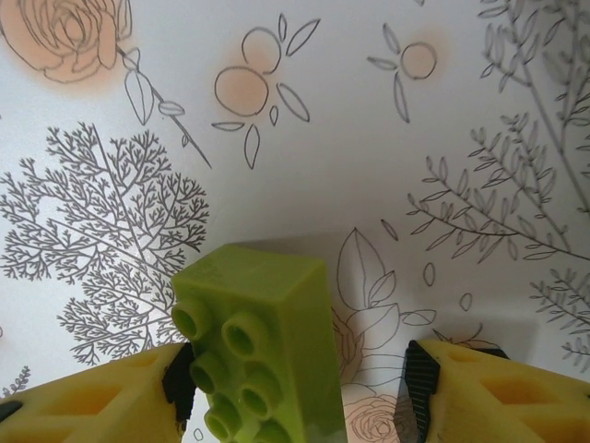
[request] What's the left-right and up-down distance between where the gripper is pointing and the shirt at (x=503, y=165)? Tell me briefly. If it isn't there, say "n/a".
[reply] n/a
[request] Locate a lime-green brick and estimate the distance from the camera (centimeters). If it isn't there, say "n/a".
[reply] (x=263, y=351), 7.6 centimetres
